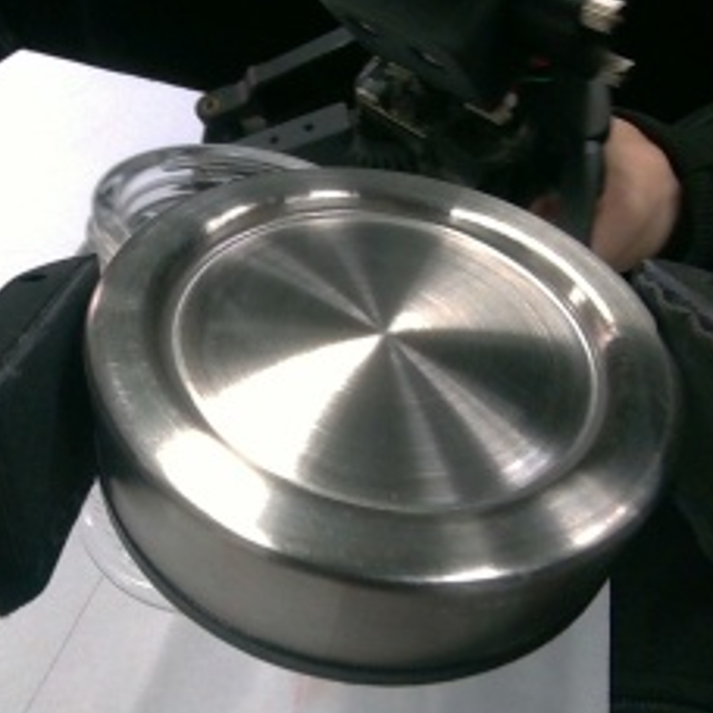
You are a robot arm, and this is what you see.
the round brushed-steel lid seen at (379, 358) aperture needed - 6.5 cm
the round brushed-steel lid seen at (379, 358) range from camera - 8.3 cm
